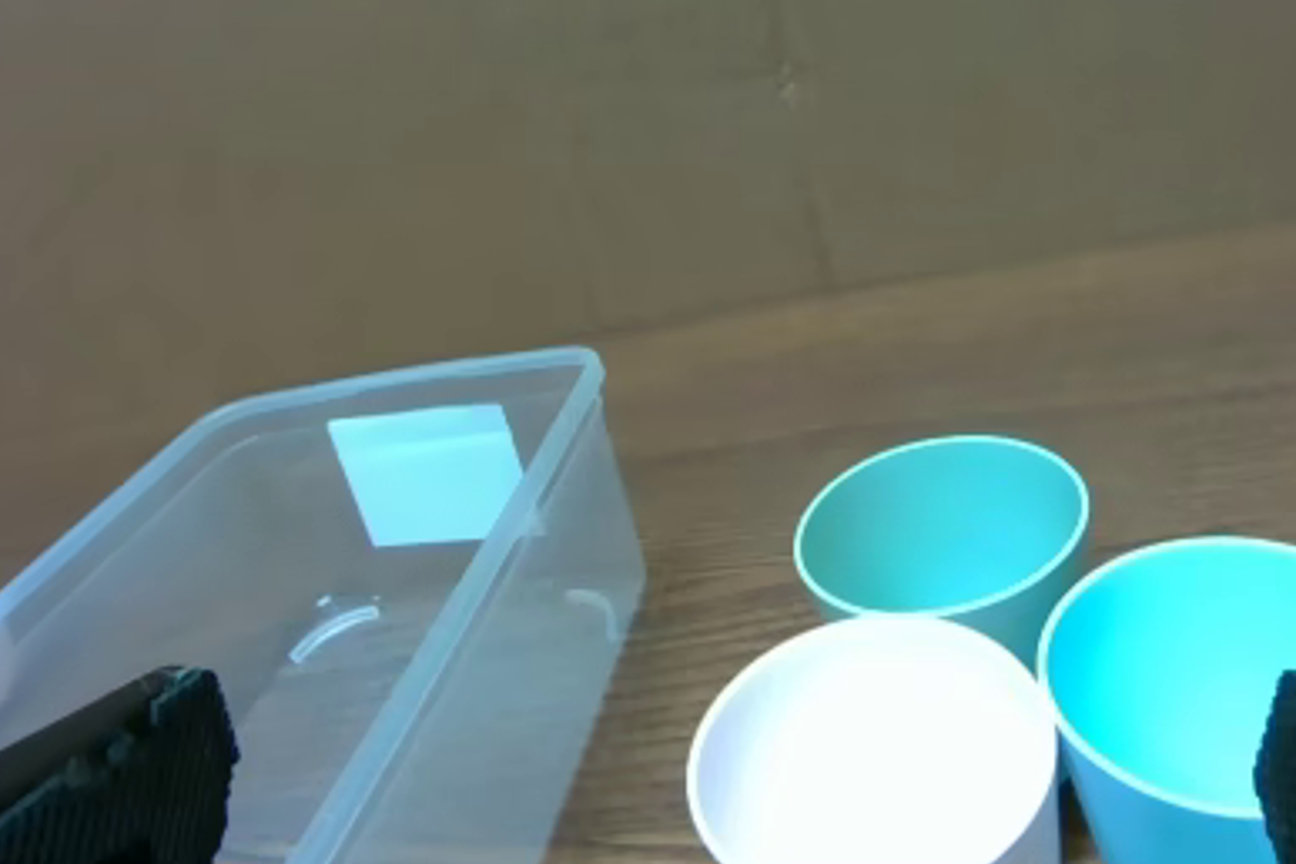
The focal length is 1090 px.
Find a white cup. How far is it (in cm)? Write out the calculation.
Location: (879, 745)
Edge pixels: (688, 778), (1053, 778)
Apparent span = 1053 - 688 = 365 px
Real span ≈ 7.4 cm
Distance from the camera = focal length × real span / apparent span = 1090 × 7.4 / 365 = 22.1 cm
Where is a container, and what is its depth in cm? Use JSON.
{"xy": [363, 550], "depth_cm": 47.0}
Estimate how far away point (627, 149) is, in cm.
62.5
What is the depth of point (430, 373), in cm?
43.3
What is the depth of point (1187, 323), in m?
0.510
